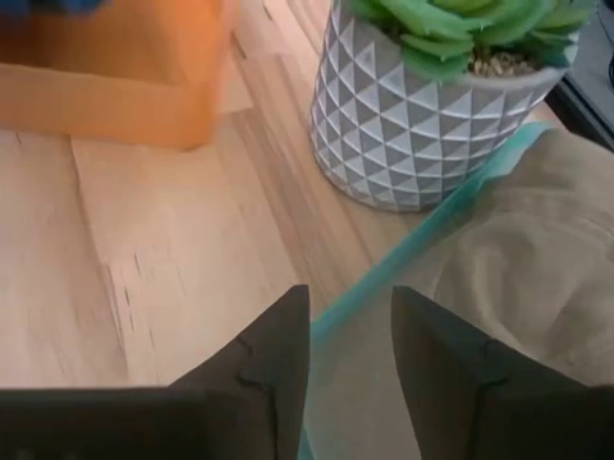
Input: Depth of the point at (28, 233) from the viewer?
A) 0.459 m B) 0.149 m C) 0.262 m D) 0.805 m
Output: C
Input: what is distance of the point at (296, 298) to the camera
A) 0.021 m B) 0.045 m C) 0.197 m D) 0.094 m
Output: D
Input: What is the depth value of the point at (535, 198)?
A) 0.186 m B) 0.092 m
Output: A
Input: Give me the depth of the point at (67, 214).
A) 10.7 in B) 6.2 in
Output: A
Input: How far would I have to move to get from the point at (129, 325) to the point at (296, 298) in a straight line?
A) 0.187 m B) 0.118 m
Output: A
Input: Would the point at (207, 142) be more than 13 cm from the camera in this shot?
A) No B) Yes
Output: B
